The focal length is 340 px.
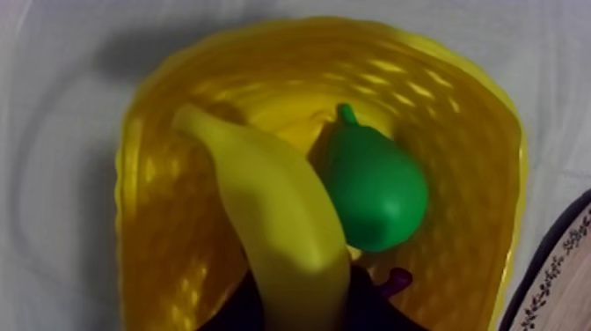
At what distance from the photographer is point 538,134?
9.47 inches

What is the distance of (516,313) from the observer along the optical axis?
0.24 metres

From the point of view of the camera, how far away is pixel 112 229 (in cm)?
25.6

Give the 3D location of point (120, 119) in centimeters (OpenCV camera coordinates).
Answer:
(-13.9, -3.9, 24.5)

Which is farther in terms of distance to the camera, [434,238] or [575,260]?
[575,260]

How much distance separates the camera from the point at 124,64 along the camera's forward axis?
0.790 feet

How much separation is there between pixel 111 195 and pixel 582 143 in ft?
1.41

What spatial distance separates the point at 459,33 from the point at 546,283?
231 millimetres

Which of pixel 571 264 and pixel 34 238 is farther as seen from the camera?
pixel 34 238

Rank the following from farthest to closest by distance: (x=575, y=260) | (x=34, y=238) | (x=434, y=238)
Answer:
(x=34, y=238) → (x=575, y=260) → (x=434, y=238)

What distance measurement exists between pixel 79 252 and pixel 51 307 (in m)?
0.09

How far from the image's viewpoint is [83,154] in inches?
9.81

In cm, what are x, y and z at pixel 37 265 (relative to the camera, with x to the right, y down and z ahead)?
(-26.3, 9.9, 26.3)

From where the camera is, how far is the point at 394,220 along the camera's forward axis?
0.19 metres

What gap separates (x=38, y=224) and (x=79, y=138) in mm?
103

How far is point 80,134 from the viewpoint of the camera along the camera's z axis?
0.25 m

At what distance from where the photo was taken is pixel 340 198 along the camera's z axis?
0.636 ft
